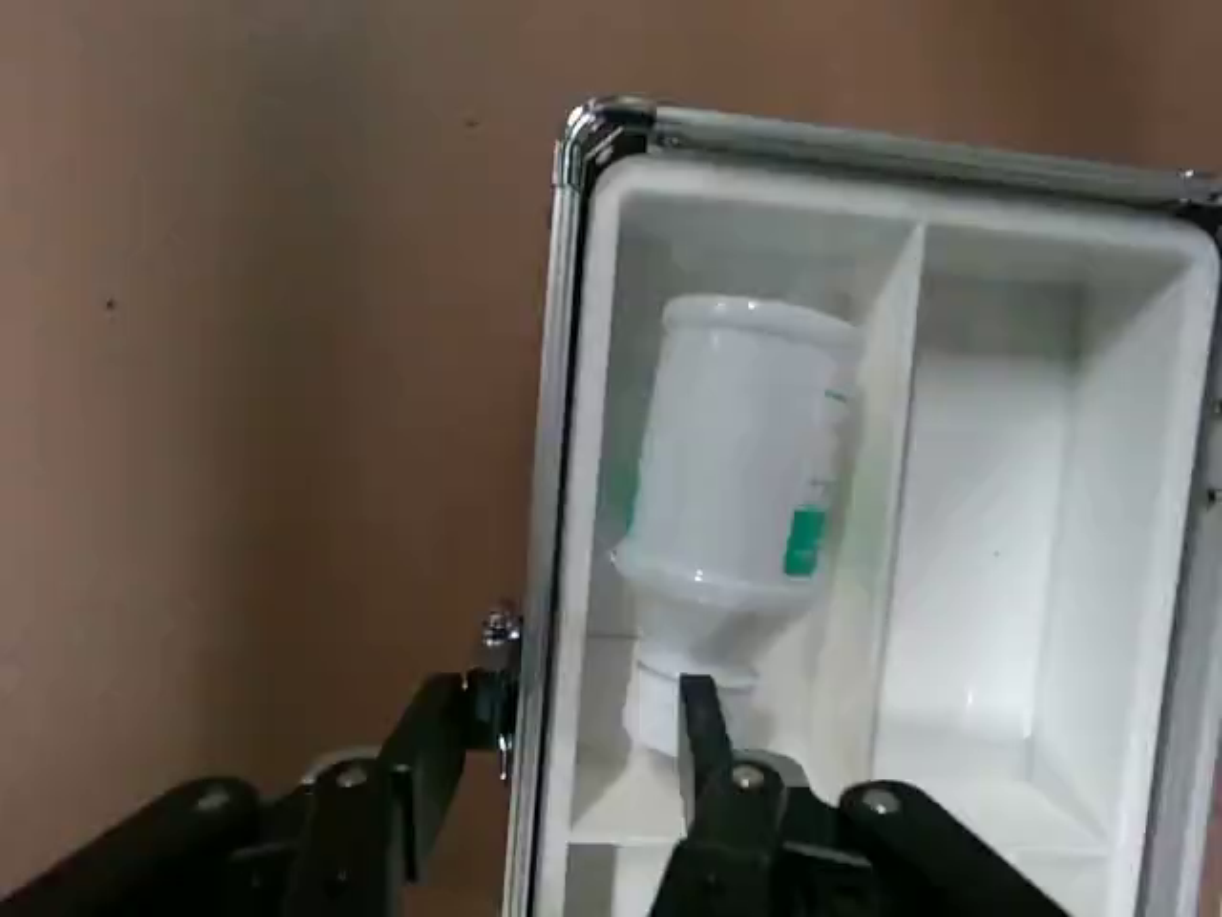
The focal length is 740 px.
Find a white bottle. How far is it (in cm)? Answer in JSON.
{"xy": [736, 467], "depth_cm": 15.2}
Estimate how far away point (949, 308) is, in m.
0.19
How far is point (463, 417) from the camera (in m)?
0.27
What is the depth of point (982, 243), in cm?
16.8
